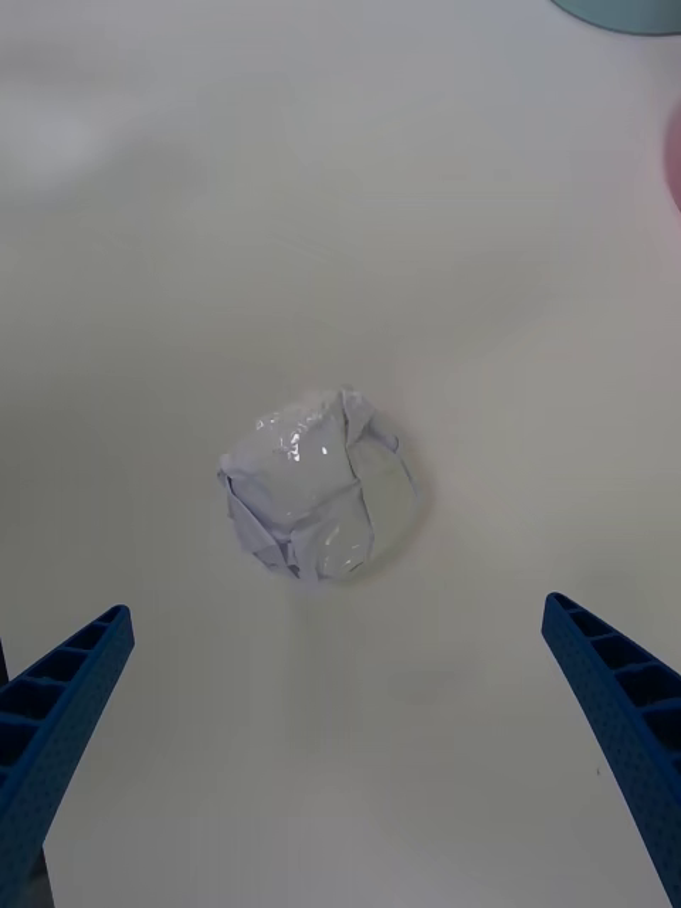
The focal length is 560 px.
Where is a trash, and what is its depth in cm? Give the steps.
Location: (319, 488)
Endpoints: (237, 534), (401, 450)
Size in pixels = √((401 − 237)² + (534 − 450)²) = 184 px
True size ≈ 7.1 cm
Depth = focal length × true size ÷ size in pixels = 560 × 7.1 ÷ 184 = 21.6 cm
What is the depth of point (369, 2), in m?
0.330
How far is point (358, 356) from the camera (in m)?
0.280
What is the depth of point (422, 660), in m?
0.245
